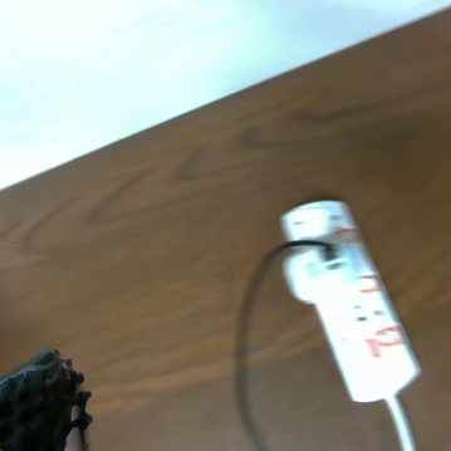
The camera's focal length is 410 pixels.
Question: How far forward along the gripper's pointing direction does the white power strip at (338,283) sit relative to the gripper's fingertips?
Answer: About 0.251 m

Question: Is the target, the white power strip, left or right of where the fingers are?
Answer: Right

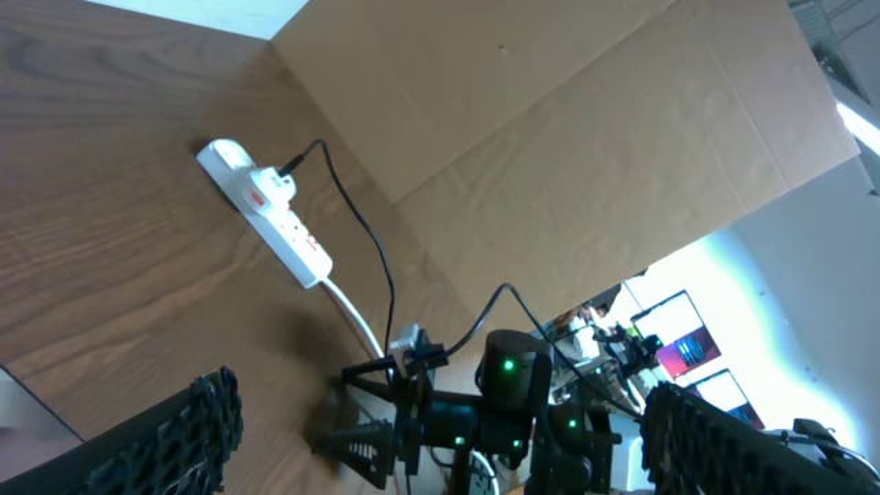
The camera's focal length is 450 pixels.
Question: How far forward along the gripper's pointing direction does the phone sit relative to the gripper's fingertips?
Answer: About 0.109 m

Question: Is the target, the phone, left or right of where the fingers are?
Answer: Left

